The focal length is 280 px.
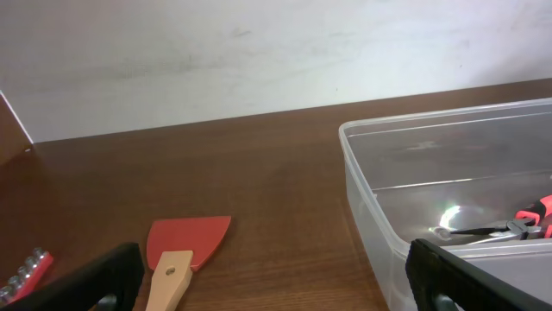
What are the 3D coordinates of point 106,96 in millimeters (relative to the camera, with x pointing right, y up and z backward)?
(-361, 127, -587)

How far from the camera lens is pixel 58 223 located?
1.265 feet

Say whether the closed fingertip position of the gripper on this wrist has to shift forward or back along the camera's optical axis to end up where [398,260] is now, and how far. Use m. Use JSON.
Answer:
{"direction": "forward", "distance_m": 0.096}

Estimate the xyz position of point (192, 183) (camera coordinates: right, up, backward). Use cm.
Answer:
(-12.9, -4.1, -42.7)

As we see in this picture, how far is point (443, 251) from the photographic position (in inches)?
3.15

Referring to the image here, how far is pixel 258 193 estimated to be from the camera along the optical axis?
15.36 inches

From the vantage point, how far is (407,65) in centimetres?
58.1

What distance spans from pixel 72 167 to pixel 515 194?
27.31 inches

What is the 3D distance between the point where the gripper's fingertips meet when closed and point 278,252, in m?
0.22

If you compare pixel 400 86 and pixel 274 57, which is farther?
pixel 400 86

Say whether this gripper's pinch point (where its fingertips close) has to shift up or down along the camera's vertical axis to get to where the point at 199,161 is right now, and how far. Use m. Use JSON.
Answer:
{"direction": "up", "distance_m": 0.026}

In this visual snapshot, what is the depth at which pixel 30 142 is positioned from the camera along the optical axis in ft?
2.08

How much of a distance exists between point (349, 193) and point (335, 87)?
1.102 ft

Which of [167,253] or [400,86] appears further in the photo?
[400,86]

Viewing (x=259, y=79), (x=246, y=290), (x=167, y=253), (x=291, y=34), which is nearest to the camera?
(x=246, y=290)

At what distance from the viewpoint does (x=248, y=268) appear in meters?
0.29

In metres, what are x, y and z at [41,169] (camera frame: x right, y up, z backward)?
(-0.446, -0.025, -0.524)

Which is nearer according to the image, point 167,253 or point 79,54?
point 167,253

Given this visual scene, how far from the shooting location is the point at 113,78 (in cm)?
57.0

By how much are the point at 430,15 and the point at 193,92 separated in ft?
1.63

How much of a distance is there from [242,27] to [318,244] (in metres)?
0.42

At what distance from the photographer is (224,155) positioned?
486 millimetres

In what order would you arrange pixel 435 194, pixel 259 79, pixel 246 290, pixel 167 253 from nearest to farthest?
pixel 246 290 < pixel 167 253 < pixel 435 194 < pixel 259 79

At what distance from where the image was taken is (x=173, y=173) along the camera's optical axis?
1.507 ft

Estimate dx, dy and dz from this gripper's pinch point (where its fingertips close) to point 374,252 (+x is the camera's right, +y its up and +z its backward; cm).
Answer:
(8.9, -5.3, -15.6)

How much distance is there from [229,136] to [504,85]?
597 mm

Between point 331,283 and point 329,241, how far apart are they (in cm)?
5.1
